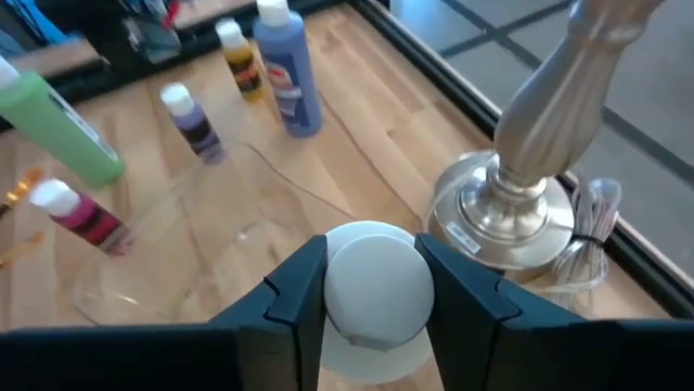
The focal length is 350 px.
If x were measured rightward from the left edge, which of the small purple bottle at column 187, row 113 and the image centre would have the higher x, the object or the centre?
The centre
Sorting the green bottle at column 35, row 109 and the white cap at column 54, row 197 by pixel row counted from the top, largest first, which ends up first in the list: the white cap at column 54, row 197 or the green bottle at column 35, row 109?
The white cap
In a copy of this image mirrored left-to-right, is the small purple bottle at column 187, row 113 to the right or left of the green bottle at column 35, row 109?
Left
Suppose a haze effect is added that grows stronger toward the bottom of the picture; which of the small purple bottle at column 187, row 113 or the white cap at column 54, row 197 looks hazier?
The white cap
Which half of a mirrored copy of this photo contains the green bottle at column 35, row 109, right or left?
Right
